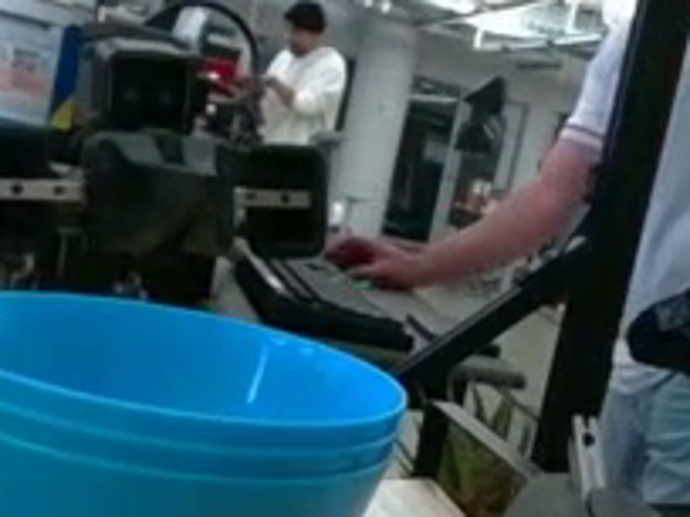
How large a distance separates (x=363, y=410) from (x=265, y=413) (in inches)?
1.52

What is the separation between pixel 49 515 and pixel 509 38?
4.24 meters

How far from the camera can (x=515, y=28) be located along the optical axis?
432.6 cm

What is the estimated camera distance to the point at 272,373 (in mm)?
360

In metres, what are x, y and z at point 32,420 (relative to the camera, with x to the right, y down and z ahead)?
(-0.070, 0.037, 0.258)

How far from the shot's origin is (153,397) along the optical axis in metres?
0.35

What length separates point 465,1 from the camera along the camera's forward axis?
4.35 meters

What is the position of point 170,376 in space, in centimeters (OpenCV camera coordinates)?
(-5.4, 3.8, 35.8)

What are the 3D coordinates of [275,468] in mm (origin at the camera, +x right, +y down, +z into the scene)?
(-16, 51, 266)

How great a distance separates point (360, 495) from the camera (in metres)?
0.29

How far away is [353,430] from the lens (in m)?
0.28

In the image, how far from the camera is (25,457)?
10.24 inches

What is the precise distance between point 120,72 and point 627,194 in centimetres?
42.6

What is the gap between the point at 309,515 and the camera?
0.28 m

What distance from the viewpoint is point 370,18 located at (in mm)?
4438
